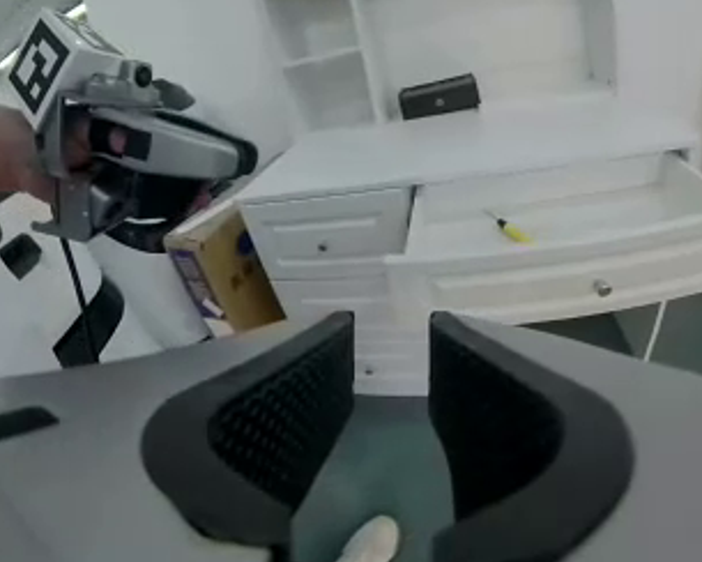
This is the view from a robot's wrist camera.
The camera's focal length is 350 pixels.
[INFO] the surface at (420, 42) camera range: 90.9 centimetres.
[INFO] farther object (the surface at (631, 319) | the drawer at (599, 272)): The surface at (631, 319).
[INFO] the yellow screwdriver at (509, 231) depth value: 61.1 centimetres.
